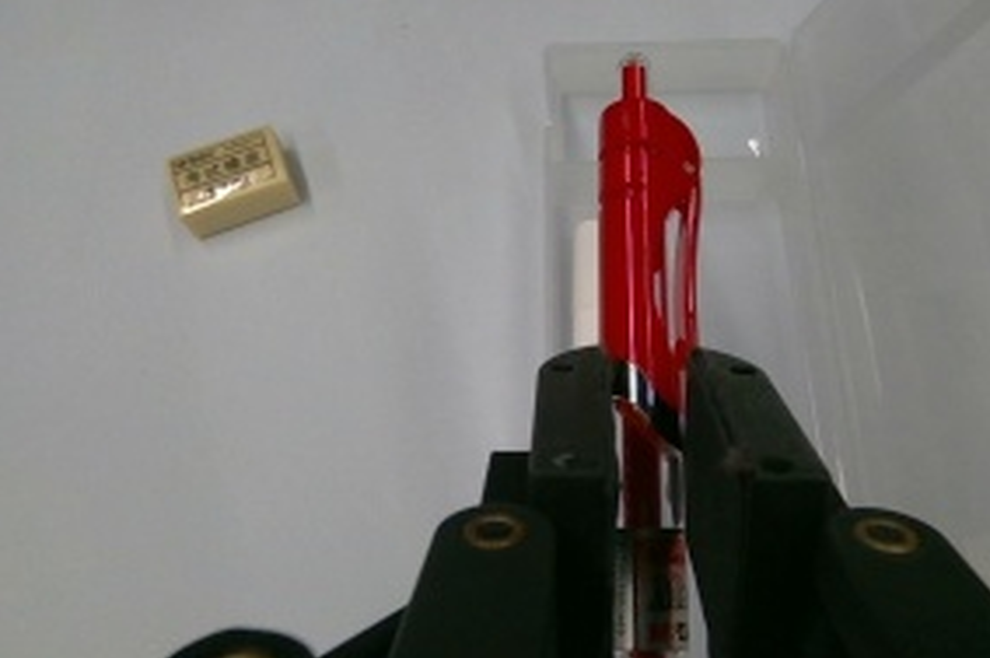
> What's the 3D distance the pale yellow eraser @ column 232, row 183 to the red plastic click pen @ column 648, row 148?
160 millimeters
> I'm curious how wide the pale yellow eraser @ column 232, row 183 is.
31 millimeters
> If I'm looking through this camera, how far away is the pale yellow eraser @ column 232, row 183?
215 millimeters
